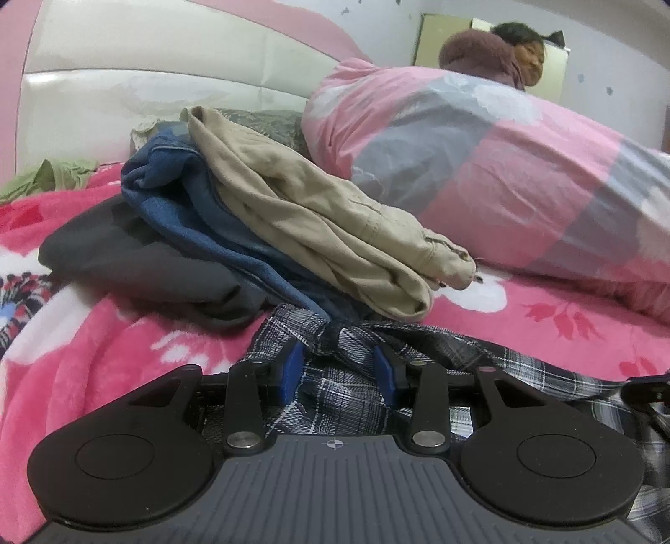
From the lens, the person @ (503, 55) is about 59cm away.
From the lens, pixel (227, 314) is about 18cm away.
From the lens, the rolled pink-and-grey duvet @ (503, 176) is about 36cm away.
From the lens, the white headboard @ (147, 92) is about 47cm away.
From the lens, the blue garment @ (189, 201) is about 21cm away.
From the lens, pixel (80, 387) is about 10cm away.
